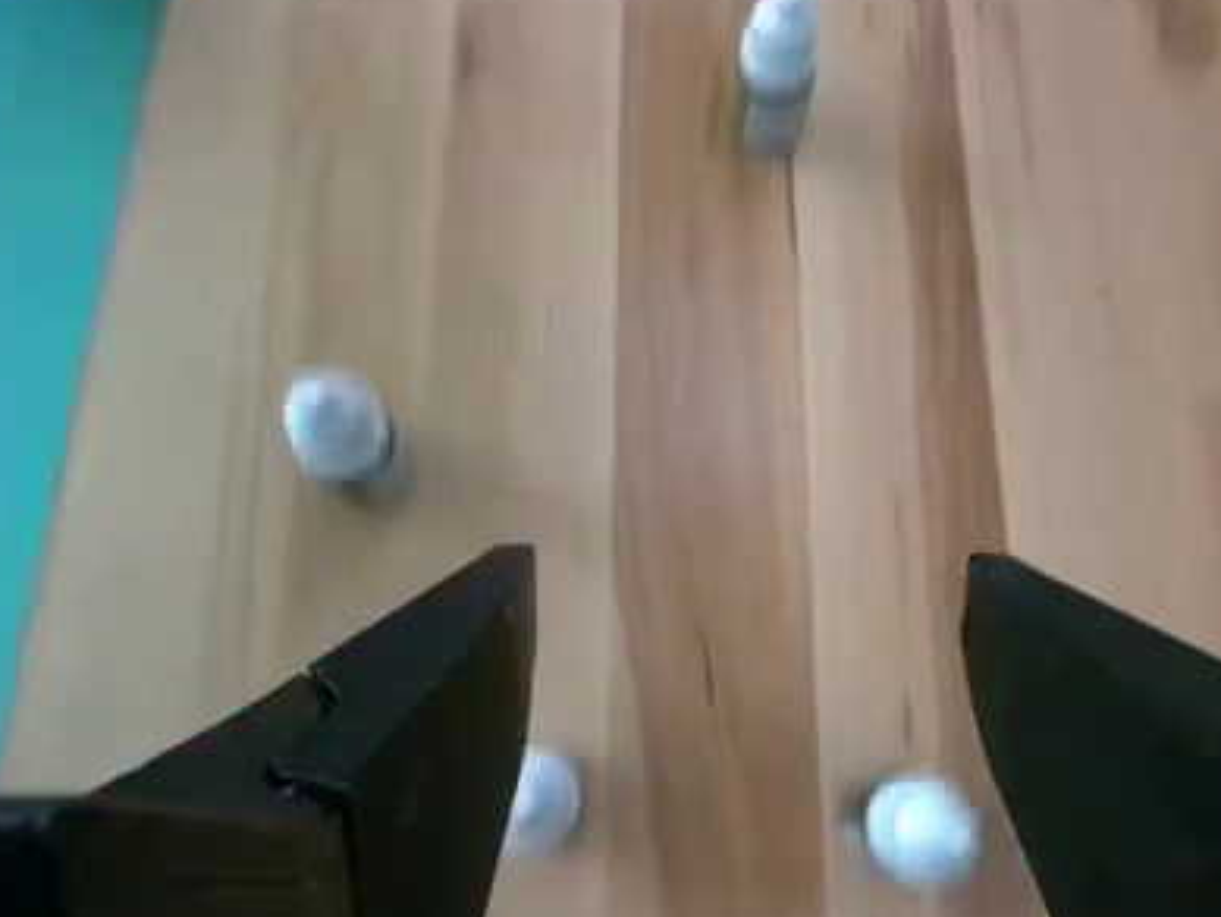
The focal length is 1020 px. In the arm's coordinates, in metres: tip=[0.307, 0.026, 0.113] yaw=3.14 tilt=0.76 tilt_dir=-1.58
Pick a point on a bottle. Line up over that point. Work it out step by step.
Bottle: pixel (776, 42)
Spot straight below the gripper: (728, 732)
Offset right in the image ≈ 0.013 m
Offset up in the image ≈ 0.138 m
Image right, in the arm's axes = (cos(yaw), sin(yaw)) = (cos(3.14), sin(3.14)) = (-1.000, 0.002)
Image up, in the arm's axes = (-sin(yaw), cos(yaw)) = (-0.002, -1.000)
Move = offset right × image right + offset up × image up = 0.013 × (-1.000, 0.002) + 0.138 × (-0.002, -1.000) = (-0.013, -0.138) m
New position = tip + move = (0.307, 0.026) + (-0.013, -0.138) = (0.294, -0.112) m
Distance to move = √((-0.013)² + (-0.138)²) = 0.139 m
Lined up already (within 0.02 m)? 0.139 ≥ 0.02, so no
